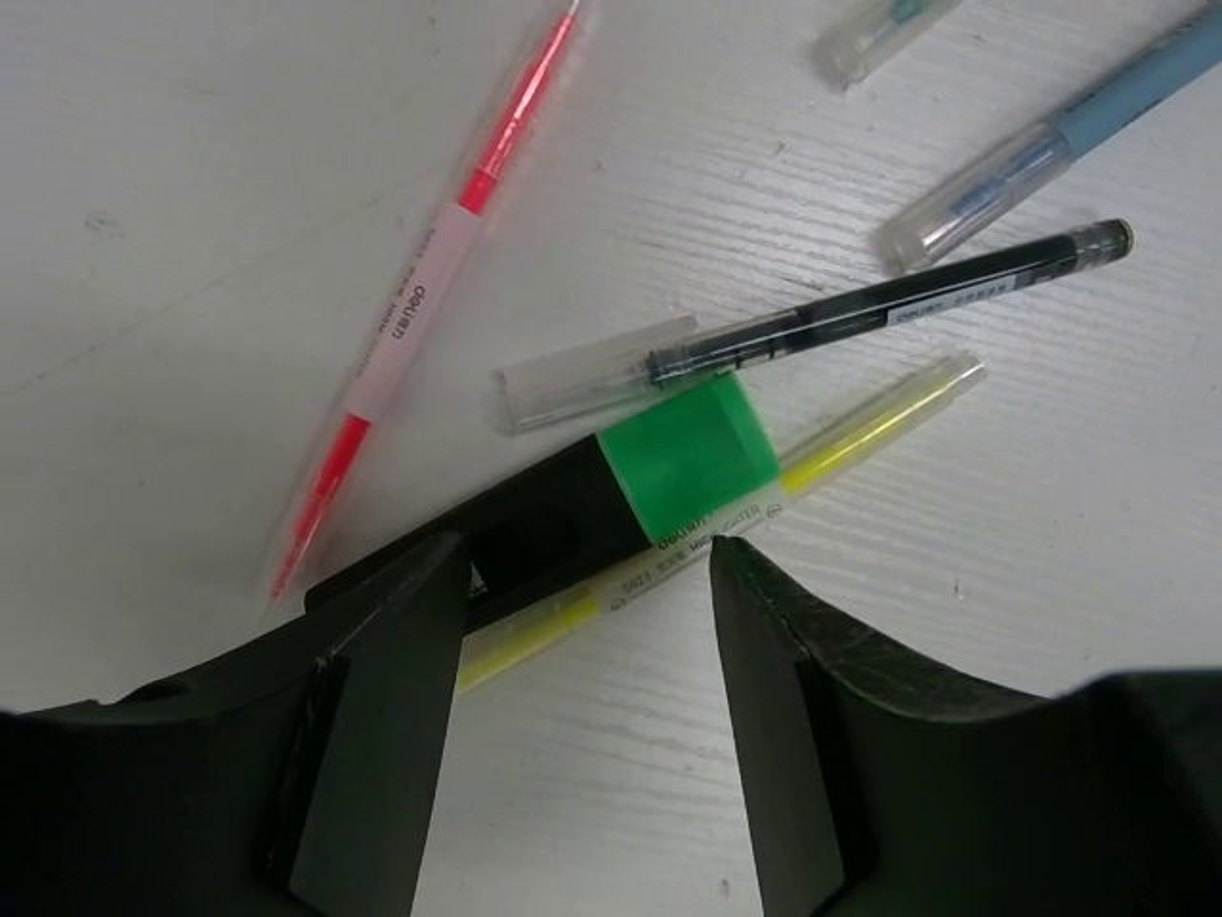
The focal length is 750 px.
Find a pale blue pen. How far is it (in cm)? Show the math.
Location: (1041, 153)
Edges: (1046, 121), (1074, 161)
Apparent span = sqrt((1074 - 1046)^2 + (161 - 121)^2) = 49 px
Physical span ≈ 1.1 cm
Distance from the camera = focal length * physical span / apparent span = 750 * 1.1 / 49 = 16.8 cm
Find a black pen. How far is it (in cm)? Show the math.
Location: (617, 371)
Edges: (508, 400), (1131, 231)
Apparent span = sqrt((1131 - 508)^2 + (400 - 231)^2) = 646 px
Physical span ≈ 14.2 cm
Distance from the camera = focal length * physical span / apparent span = 750 * 14.2 / 646 = 16.5 cm
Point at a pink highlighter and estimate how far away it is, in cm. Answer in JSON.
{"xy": [417, 300], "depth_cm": 15.4}
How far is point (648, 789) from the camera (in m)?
0.180
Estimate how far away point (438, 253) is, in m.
0.153
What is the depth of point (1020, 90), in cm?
16.3
